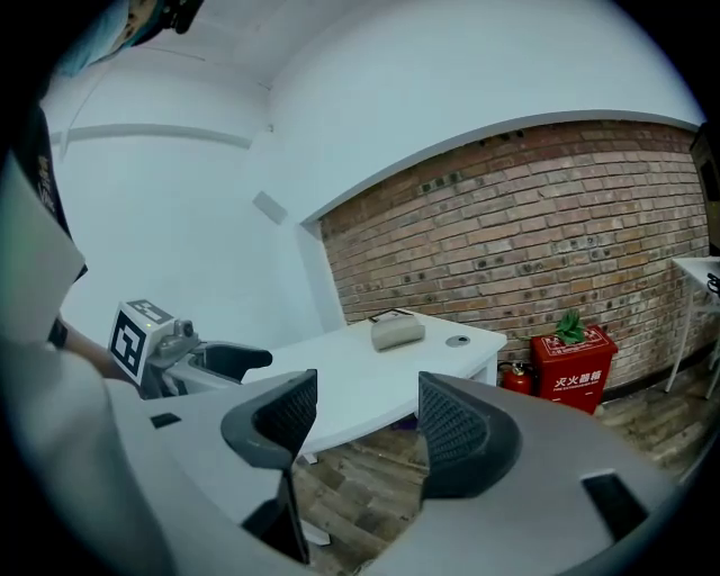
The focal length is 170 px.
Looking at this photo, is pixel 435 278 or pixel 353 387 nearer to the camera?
pixel 353 387

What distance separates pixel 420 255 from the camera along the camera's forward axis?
0.813 metres

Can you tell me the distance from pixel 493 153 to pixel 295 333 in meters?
1.369

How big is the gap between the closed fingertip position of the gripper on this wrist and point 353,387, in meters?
0.308

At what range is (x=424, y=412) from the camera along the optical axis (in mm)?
86

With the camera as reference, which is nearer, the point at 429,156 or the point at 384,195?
the point at 429,156

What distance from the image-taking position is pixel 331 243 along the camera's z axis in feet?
3.632

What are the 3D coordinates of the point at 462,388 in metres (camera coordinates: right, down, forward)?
(0.050, 0.050, 0.069)

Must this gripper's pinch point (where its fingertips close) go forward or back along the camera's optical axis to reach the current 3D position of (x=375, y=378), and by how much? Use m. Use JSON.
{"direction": "forward", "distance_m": 0.266}

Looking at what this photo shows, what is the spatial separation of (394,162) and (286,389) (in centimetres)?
84.2

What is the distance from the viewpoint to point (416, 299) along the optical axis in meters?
0.864

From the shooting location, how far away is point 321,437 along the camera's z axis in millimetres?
226

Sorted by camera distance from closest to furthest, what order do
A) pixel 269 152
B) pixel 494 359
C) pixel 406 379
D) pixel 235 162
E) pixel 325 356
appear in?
pixel 406 379 → pixel 494 359 → pixel 325 356 → pixel 235 162 → pixel 269 152

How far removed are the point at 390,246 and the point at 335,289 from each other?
492mm

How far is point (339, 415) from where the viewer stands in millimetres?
274

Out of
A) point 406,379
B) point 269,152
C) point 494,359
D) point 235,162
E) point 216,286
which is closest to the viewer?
point 406,379

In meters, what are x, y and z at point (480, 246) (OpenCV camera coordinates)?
(0.528, -0.178, 0.651)

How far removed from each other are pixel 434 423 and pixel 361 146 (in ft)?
3.220

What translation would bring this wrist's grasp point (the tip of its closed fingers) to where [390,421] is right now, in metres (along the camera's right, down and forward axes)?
(0.061, 0.191, 0.153)

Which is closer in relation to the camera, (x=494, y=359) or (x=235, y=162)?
(x=494, y=359)

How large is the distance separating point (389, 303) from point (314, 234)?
0.675 metres

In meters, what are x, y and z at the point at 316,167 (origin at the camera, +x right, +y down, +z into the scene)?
(-0.258, -0.696, 0.849)

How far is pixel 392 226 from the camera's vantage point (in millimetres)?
860

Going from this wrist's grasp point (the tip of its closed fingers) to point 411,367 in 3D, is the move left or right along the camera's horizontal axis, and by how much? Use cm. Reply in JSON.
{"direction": "right", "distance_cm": 12.7}

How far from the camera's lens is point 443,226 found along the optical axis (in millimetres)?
723

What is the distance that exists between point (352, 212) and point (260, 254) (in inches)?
23.44

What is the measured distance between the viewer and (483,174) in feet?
1.876
